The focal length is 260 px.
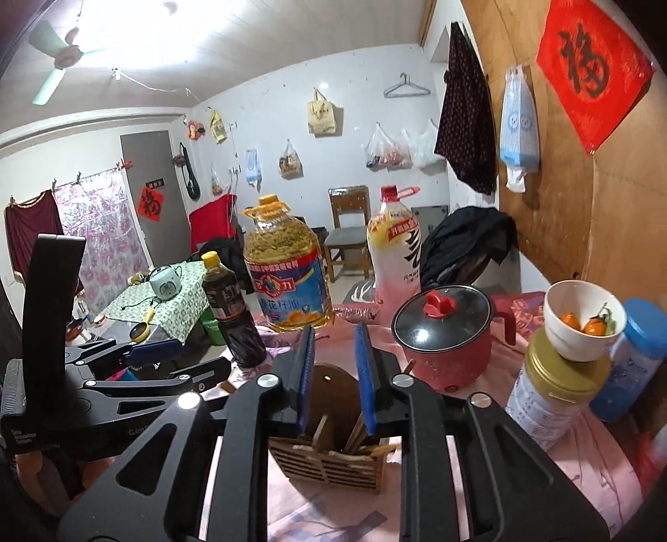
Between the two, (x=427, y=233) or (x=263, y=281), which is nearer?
(x=263, y=281)

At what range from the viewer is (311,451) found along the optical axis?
0.741 ft

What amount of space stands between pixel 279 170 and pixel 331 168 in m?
0.544

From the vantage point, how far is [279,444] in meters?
0.240

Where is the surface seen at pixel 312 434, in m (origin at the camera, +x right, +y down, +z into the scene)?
(-0.027, 0.210, 0.272)

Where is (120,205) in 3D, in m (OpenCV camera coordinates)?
(-2.088, -0.602, 1.807)

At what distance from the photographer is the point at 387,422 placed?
70 millimetres

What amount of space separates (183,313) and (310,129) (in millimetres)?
1901

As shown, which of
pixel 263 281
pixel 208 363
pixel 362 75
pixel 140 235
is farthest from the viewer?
pixel 140 235

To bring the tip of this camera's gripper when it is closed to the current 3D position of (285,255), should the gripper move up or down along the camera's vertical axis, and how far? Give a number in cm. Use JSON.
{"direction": "up", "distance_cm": 5.8}

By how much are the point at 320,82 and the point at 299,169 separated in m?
0.919

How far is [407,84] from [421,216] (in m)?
1.292

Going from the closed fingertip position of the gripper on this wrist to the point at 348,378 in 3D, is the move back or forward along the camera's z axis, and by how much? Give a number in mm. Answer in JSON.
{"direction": "forward", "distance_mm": 122}

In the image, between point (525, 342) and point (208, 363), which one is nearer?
point (208, 363)

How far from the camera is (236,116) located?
7.492ft

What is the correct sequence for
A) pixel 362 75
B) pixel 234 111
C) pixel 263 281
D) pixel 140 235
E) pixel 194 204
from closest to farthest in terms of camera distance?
pixel 263 281 < pixel 362 75 < pixel 140 235 < pixel 234 111 < pixel 194 204

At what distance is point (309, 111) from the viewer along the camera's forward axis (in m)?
1.996

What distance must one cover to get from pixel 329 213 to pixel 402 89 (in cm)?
144.7

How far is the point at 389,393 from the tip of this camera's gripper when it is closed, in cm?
5.1

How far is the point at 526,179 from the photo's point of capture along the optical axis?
651 millimetres

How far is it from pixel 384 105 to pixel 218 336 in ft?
7.923

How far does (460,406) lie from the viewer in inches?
2.92

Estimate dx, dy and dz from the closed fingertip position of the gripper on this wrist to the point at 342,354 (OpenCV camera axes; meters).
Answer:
(0.015, 0.149, 0.392)

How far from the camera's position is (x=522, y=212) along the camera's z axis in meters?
0.745

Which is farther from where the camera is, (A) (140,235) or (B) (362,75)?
(A) (140,235)

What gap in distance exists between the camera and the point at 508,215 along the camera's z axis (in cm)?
87.3

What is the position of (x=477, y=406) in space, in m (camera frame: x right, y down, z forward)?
(0.048, 0.047, 0.067)
